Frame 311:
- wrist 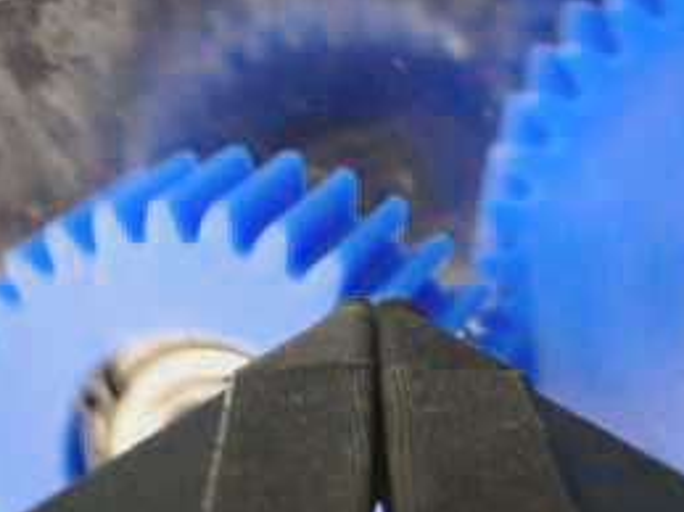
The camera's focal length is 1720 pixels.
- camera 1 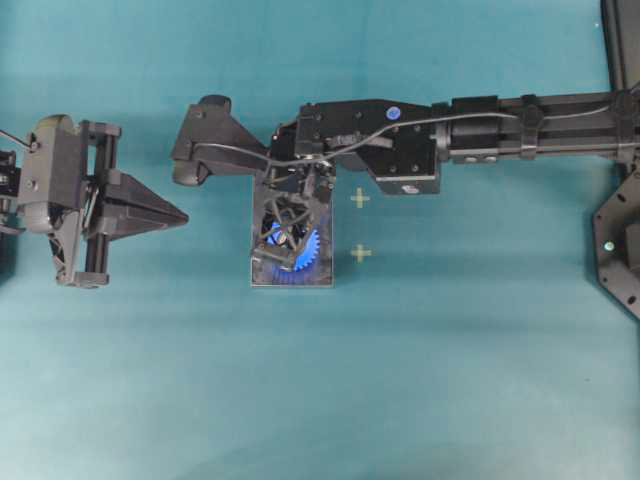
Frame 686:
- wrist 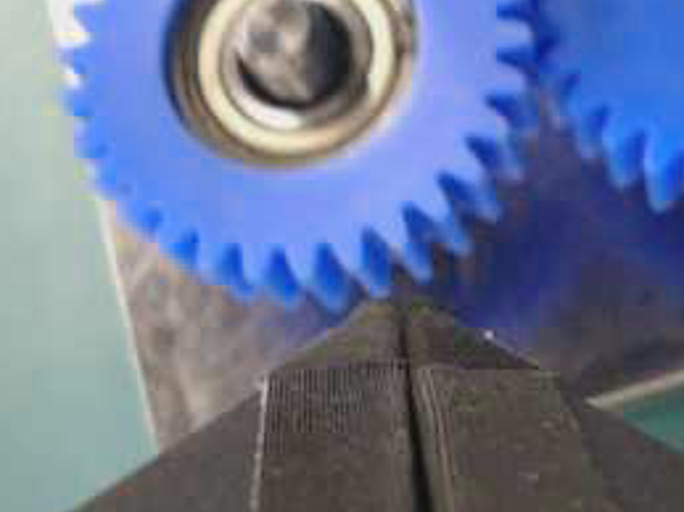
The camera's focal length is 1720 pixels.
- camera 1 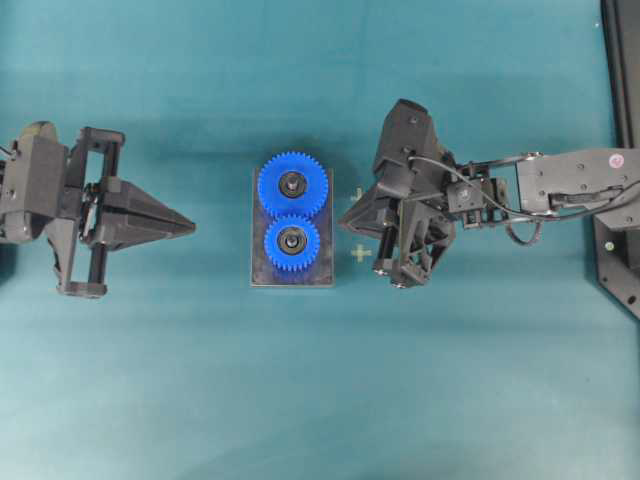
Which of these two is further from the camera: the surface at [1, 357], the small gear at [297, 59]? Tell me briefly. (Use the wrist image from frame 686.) Probably the surface at [1, 357].
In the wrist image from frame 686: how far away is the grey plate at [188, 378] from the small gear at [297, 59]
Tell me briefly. Just about 6.7 centimetres.
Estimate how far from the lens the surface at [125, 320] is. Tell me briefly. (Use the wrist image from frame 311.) The camera is 17.9 centimetres from the surface at [125, 320].
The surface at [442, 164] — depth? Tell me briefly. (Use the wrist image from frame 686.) Around 21.1 centimetres.
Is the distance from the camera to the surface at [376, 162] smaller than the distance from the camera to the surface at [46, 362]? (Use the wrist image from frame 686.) Yep
